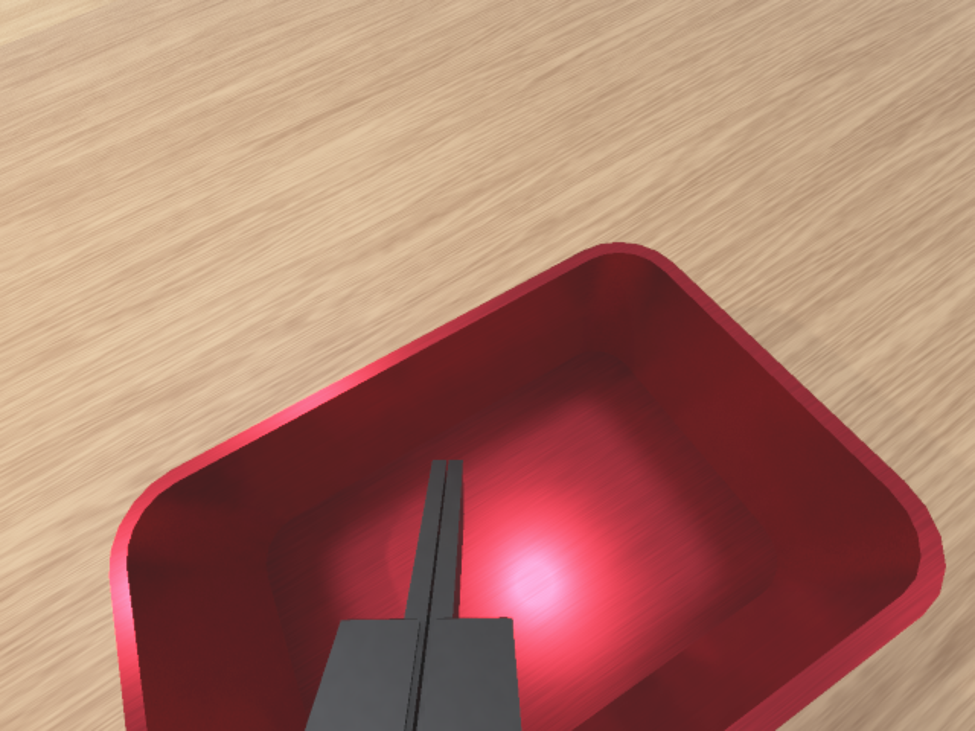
Query: Work out how far the gripper fingertips are from the bin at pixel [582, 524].
Result: 8.4 cm
Query: Work out how far the gripper fingertips are from pixel [564, 37].
Result: 39.8 cm
Query: Work out how far the gripper fingertips are from pixel [332, 436].
Result: 5.8 cm
